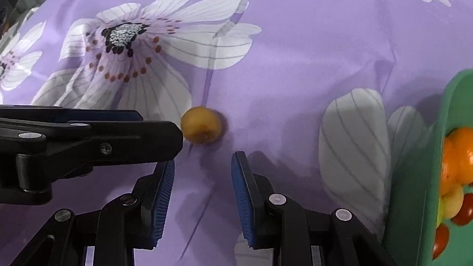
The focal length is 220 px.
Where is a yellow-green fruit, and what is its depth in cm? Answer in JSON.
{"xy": [200, 125], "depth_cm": 14.1}
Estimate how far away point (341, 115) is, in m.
0.120
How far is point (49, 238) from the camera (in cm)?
5.0
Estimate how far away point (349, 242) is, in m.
0.049
